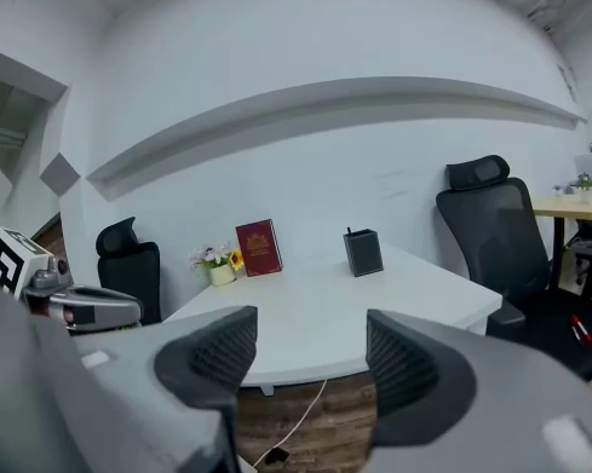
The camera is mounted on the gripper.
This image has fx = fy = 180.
Q1. Estimate how far from the lens point (441,143) is.
A1. It's about 28.5 in away.

Q2. how about point (379,167), is it farther than 50 in from the camera
Reply YES or NO.
A2. NO

Q3. How far does the camera sit from point (417,122)?
A3. Close to 28.3 in.

Q4. Please tell me the depth of point (265,221) as seen from the camera.
A4. About 29.0 in from the camera.

Q5. Determine whether point (425,190) is positioned at a distance of less than 70 in from the camera. Reply YES or NO.
A5. YES

